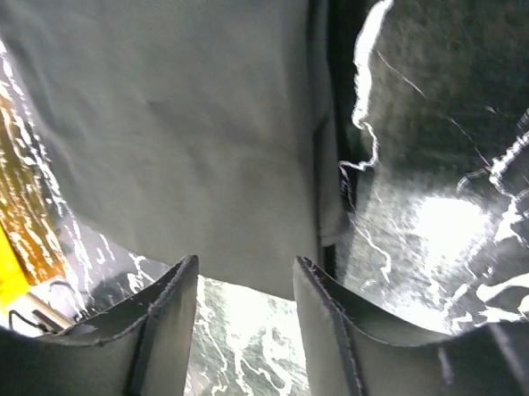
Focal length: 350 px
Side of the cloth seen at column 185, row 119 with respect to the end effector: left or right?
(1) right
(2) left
(2)
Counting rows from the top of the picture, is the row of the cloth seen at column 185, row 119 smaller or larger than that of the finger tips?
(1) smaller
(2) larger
(1)
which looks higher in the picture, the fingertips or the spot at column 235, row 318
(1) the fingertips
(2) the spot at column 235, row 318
(1)
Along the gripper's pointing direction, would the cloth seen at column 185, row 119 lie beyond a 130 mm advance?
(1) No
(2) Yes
(1)
